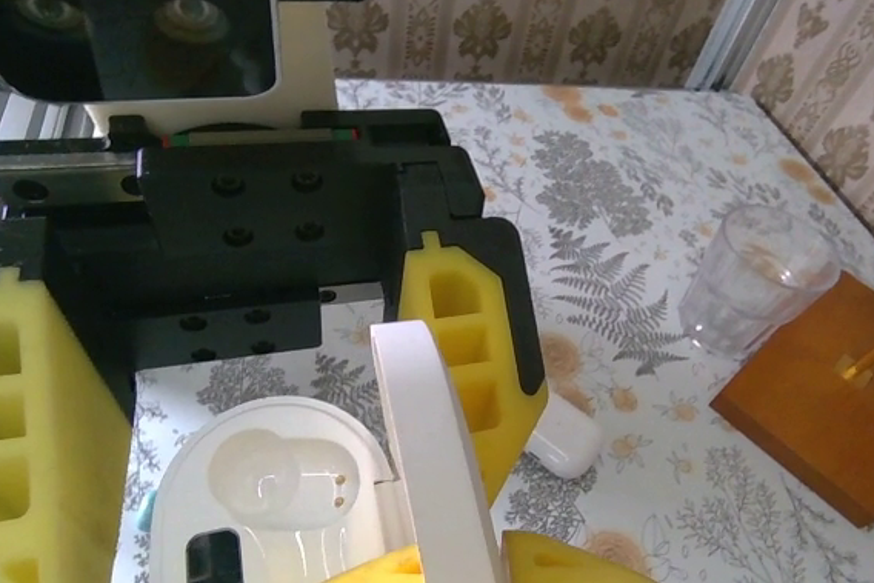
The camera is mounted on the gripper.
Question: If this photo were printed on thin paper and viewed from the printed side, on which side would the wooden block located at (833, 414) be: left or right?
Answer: right

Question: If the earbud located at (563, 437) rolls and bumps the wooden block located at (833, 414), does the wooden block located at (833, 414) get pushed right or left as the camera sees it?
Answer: right

